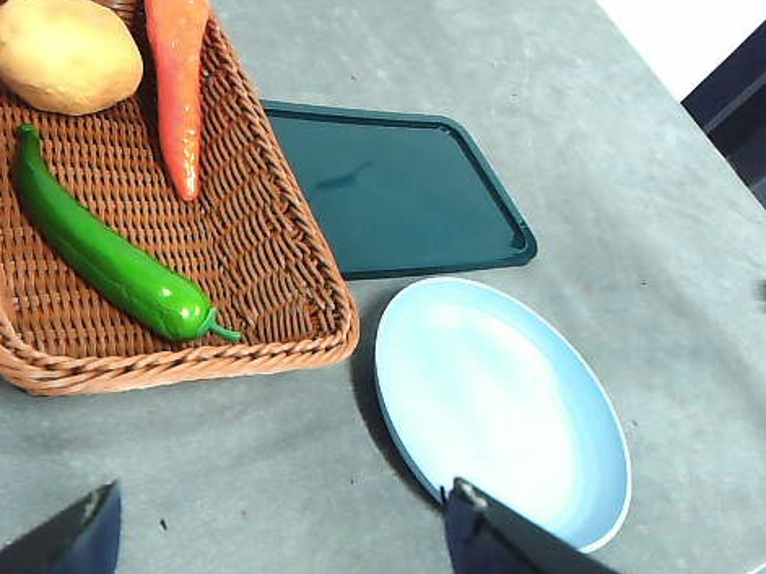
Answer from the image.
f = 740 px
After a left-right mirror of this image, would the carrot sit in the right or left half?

right

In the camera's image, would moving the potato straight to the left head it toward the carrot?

no

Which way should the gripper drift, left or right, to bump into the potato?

left

